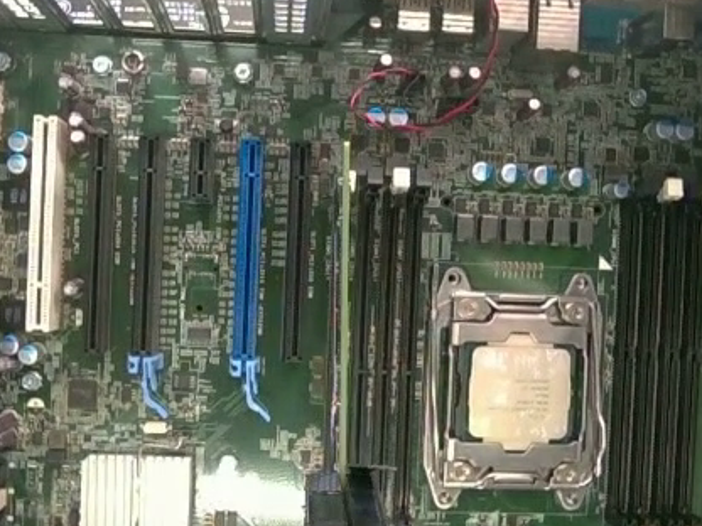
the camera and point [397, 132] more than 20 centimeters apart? yes
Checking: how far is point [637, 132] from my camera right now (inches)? Its depth is about 12 inches.
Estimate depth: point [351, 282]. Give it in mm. Close to 280 millimeters.
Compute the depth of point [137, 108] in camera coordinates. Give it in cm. 27 centimeters or so.
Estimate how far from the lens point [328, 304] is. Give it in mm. Approximately 281 millimeters.
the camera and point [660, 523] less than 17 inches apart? yes
